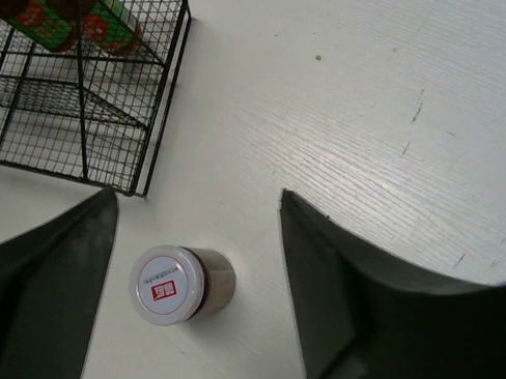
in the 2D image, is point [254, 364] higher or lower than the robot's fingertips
lower
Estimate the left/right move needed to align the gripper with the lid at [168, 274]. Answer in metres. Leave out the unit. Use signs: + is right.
-0.031
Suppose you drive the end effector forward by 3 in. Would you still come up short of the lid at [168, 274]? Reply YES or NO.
NO
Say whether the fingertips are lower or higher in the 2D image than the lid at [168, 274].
higher
